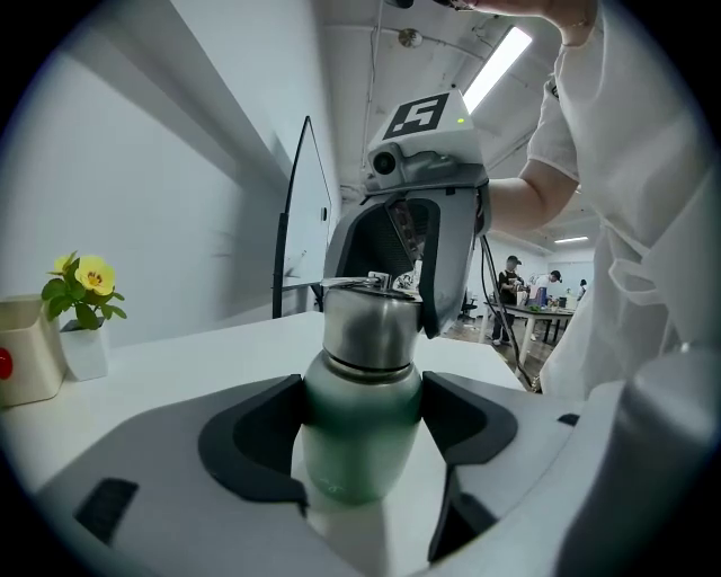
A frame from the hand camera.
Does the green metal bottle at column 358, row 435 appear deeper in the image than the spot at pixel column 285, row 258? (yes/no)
no
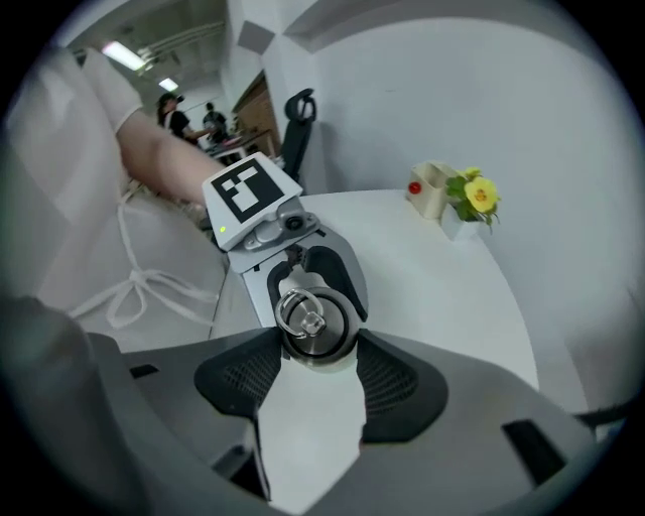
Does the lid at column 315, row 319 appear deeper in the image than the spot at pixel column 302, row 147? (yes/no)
no
